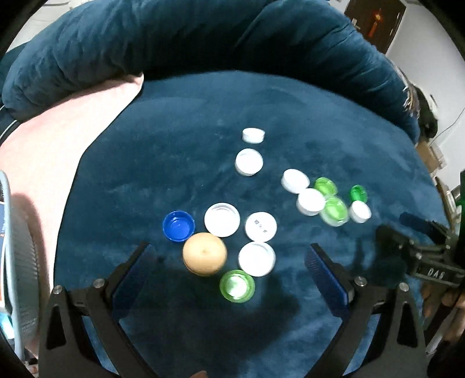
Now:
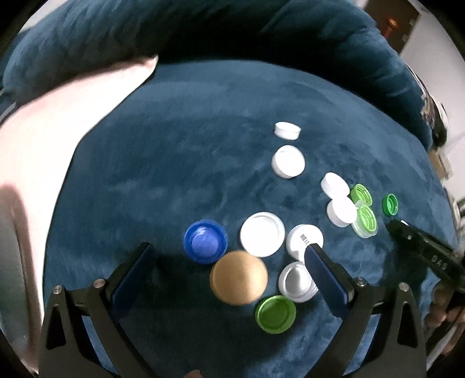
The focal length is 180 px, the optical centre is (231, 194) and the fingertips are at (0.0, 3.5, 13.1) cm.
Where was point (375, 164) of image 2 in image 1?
[346, 158]
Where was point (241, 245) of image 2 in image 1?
[205, 228]
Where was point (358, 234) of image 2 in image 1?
[327, 222]
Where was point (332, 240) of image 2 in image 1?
[288, 225]
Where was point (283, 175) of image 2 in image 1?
[243, 173]
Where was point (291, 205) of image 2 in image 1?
[250, 197]
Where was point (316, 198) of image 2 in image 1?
[274, 190]
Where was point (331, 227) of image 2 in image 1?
[287, 215]
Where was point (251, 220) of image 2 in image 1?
[213, 209]
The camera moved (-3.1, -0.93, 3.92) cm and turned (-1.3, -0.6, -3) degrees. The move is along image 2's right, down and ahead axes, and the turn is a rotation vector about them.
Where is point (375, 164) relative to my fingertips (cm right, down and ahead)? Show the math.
In image 1: (346, 158)
Lens distortion: too large to triangulate
Depth: about 21.9 cm
Right of the camera: about 23.5 cm
Down from the camera: about -4.8 cm
From the fingertips = (right, down, depth) - fingertips = (23.5, -4.8, 21.9) - (0.0, 3.5, 13.1) = (23.5, -8.3, 8.8) cm
Between the fingers? no
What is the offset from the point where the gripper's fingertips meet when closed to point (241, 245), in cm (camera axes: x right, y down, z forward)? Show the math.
In image 1: (205, 228)
Lens distortion: small
With the camera's turn undone = (205, 228) rotated by (1.3, 0.6, 3) degrees = (205, 222)
Parallax in x = 205 - 241 = -36 px
Pixels from centre = 205 - 231 = -26 px
Depth = (focal length * move right - pixels from centre * move ahead) / parallax = (180 * (-3.1) - (-26) * 3.92) / (-36) = (-558 - (-101.92)) / (-36) = -456.08 / (-36) = 12.7 cm
Right of the camera = (x - centre x) * depth / focal length = (241 - 231) * 12.7 / 180 = 0.7 cm
Down from the camera = (y - centre y) * depth / focal length = (245 - 194) * 12.7 / 180 = 3.6 cm
From the fingertips = (right, down, depth) - fingertips = (0.7, 3.6, 12.7) - (0.0, 3.5, 13.1) = (0.7, 0.1, -0.4) cm
Between the fingers? yes
